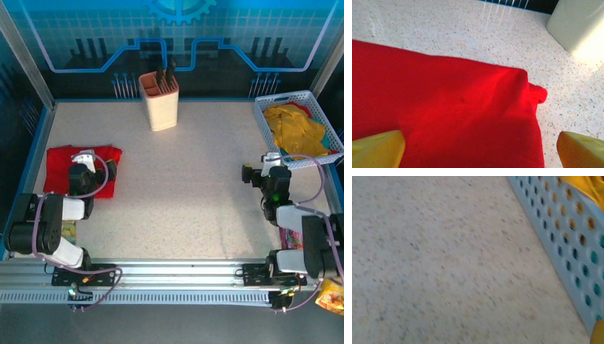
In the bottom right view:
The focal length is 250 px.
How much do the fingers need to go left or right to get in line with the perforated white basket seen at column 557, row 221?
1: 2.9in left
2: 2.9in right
2: 2.9in right
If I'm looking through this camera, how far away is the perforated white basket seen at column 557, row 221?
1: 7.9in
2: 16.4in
1: 7.9in
